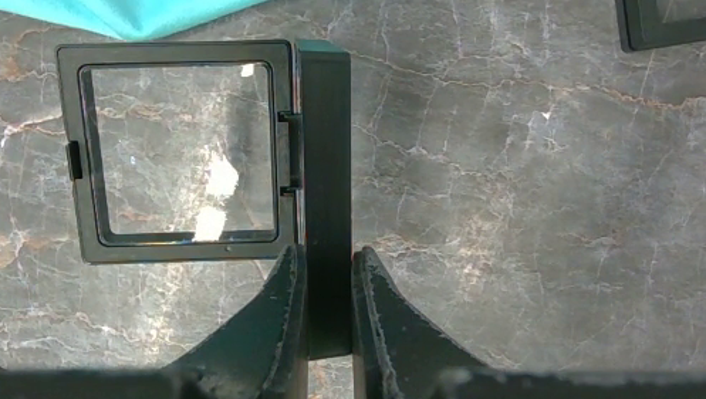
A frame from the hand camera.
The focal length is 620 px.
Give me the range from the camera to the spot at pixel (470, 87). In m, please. Approximately 0.255 m.
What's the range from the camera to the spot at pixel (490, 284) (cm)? Close to 26.1 cm.
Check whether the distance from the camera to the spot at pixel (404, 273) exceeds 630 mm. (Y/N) N
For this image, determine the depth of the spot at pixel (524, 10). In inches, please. It's about 9.9 in away.
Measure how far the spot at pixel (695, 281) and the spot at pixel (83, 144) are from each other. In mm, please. Straight line: 238 mm.
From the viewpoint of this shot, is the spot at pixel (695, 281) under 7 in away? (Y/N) N
